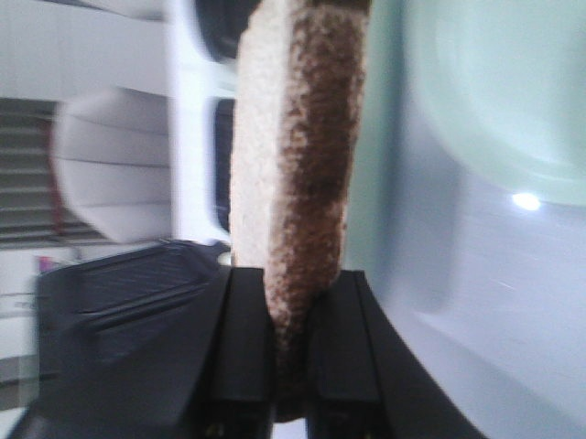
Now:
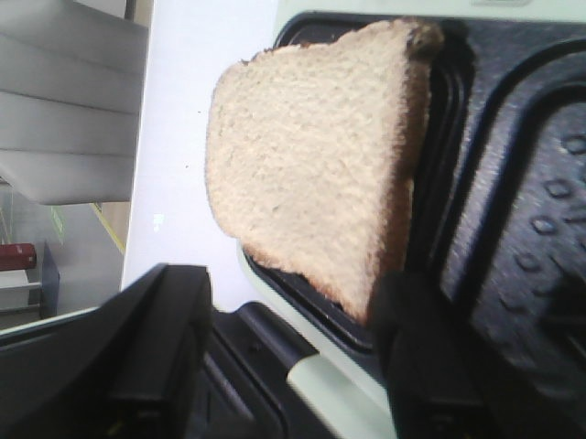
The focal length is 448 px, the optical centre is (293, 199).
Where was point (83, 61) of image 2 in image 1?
[144, 132]
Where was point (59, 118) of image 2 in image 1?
[132, 177]
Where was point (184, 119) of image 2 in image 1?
[198, 159]
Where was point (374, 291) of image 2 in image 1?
hidden
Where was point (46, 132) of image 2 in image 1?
[123, 189]
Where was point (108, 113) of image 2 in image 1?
[167, 168]
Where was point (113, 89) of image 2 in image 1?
[169, 149]
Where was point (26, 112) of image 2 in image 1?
[107, 176]
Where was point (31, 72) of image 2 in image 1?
[108, 146]
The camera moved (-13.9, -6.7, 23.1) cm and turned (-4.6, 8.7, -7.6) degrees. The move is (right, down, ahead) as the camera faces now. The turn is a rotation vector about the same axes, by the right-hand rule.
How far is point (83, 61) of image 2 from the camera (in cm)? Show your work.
Match in image 1: (144, 132)
Lens distortion: small
With the camera's turn undone = (144, 132) rotated by (4.6, -8.7, 7.6) degrees = (74, 63)
Parallax in x = 74 - 83 = -9 px, too small to triangulate
Estimated depth: about 112.2 cm
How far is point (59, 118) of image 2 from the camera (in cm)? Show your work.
Match in image 1: (132, 177)
Lens distortion: small
With the camera's turn undone = (132, 177) rotated by (4.6, -8.7, 7.6) degrees = (56, 110)
Parallax in y = 110 - 118 = -8 px, too small to triangulate
Estimated depth: about 117.4 cm
